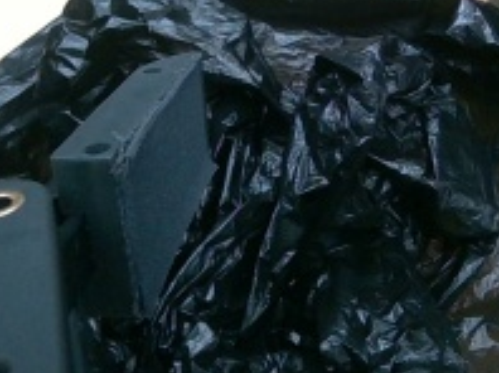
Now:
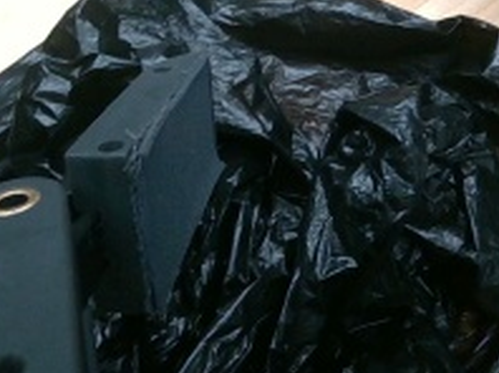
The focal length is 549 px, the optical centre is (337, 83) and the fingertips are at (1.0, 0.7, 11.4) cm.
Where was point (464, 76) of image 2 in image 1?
[431, 35]
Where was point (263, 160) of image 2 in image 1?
[254, 108]
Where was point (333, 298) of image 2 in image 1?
[310, 215]
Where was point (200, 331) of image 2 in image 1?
[199, 241]
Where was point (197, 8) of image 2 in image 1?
out of view
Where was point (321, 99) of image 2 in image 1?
[307, 61]
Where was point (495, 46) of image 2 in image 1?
[457, 8]
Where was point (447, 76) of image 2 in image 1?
[418, 37]
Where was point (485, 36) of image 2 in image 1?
[449, 0]
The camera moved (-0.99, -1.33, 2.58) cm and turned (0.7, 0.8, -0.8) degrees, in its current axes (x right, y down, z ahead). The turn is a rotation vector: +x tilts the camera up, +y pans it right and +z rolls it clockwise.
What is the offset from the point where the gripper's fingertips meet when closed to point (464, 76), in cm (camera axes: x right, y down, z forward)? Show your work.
In image 1: (431, 35)
Lens distortion: small
Without the rotation = (431, 35) rotated by (-0.7, -0.8, 0.8) degrees = (424, 43)
Parallax in x = 424 - 464 = -40 px
Pixels from centre = 424 - 337 = 87 px
Depth = (focal length * move right - pixels from centre * move ahead) / parallax = (549 * (-0.99) - 87 * 2.58) / (-40) = (-543.51 - 224.46) / (-40) = -767.97 / (-40) = 19.2 cm
Right of the camera = (x - centre x) * depth / focal length = (464 - 337) * 19.2 / 549 = 4.4 cm
Down from the camera = (y - centre y) * depth / focal length = (76 - 83) * 19.2 / 549 = -0.2 cm
From the fingertips = (right, down, depth) - fingertips = (4.4, -0.2, 19.2) - (1.0, 0.7, 11.4) = (3.4, -0.9, 7.8) cm
Between the fingers? no
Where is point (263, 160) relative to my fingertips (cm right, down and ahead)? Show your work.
In image 1: (254, 108)
Lens distortion: small
Without the rotation = (254, 108) rotated by (-0.7, -0.8, 0.8) degrees = (246, 114)
Parallax in y = 114 - 160 = -46 px
Pixels from centre = 114 - 83 = 31 px
Depth = (focal length * move down - pixels from centre * move ahead) / parallax = (549 * (-1.33) - 31 * 2.58) / (-46) = (-730.17 - 79.98) / (-46) = -810.15 / (-46) = 17.6 cm
Right of the camera = (x - centre x) * depth / focal length = (263 - 337) * 17.6 / 549 = -2.4 cm
Down from the camera = (y - centre y) * depth / focal length = (160 - 83) * 17.6 / 549 = 2.5 cm
From the fingertips = (right, down, depth) - fingertips = (-2.4, 2.5, 17.6) - (1.0, 0.7, 11.4) = (-3.4, 1.8, 6.2) cm
Between the fingers? no
